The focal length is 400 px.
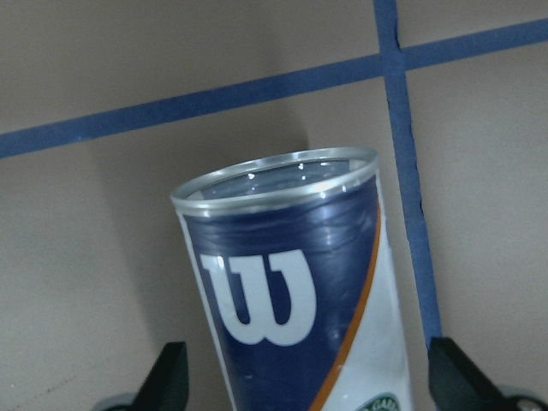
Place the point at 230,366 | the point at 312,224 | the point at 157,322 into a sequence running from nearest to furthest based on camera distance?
1. the point at 312,224
2. the point at 230,366
3. the point at 157,322

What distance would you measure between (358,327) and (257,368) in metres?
0.034

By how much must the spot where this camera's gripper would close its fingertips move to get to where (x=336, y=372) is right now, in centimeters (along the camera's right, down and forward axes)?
(0.7, -0.7, -3.6)

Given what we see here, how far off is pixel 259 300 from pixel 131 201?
0.089 metres

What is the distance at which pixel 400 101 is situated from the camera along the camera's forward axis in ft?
0.586

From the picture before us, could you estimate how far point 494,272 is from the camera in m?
0.203

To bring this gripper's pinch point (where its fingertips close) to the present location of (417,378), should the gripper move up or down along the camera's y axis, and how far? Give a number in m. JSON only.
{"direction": "down", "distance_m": 0.035}

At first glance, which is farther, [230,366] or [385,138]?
[385,138]

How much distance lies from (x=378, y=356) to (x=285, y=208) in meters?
0.061

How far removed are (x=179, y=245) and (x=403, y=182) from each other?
0.109 metres

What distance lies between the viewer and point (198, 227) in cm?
11.9

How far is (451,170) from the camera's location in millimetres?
189

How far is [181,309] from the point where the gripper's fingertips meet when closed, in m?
0.066

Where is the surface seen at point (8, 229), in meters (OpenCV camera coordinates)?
(-0.120, 0.012, 0.174)

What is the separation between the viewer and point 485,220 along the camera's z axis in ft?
0.643

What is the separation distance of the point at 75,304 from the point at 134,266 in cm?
3.3

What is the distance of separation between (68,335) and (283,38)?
0.553 ft

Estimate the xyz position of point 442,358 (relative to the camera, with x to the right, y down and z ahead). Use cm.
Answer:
(5.5, 5.3, 13.4)

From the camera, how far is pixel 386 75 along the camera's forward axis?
17.6 cm

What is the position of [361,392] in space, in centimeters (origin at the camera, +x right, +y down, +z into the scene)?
(2.7, 6.2, 12.9)

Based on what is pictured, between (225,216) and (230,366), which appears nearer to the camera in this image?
(225,216)

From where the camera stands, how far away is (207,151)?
0.175 metres

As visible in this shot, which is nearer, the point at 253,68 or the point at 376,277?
the point at 376,277

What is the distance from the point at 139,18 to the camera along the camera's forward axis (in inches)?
6.32

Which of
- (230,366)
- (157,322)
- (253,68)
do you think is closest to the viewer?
(230,366)

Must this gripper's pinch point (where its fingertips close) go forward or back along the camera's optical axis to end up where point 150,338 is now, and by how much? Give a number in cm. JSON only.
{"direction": "forward", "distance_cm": 3.2}

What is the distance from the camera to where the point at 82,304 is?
0.185 metres
